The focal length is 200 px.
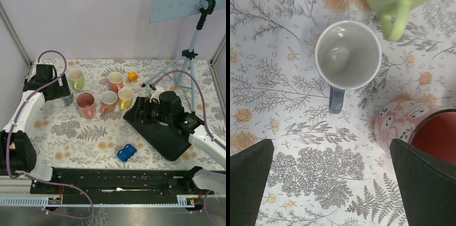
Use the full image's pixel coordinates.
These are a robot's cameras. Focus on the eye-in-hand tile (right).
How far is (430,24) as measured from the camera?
30.1 cm

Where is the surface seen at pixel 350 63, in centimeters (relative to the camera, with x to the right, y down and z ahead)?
(1.1, -7.1, 29.1)

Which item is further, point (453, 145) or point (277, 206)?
point (277, 206)

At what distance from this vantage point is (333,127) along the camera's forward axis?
30.4 centimetres

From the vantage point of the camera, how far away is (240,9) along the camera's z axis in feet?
0.859

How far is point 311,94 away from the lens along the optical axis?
0.292 meters

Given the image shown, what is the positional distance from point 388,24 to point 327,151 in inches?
7.75

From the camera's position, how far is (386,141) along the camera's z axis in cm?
25.5

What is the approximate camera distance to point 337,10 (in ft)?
0.917

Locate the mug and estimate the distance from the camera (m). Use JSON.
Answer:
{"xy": [348, 55], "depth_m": 0.291}

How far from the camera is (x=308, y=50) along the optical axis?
11.11 inches

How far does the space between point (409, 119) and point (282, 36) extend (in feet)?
0.648

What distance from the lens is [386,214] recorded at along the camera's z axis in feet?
1.112

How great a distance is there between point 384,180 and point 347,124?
11.3cm

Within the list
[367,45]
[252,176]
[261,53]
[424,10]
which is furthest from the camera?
[424,10]

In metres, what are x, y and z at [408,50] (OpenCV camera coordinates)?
(0.096, -0.092, 0.302)

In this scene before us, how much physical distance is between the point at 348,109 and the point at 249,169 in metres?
0.209
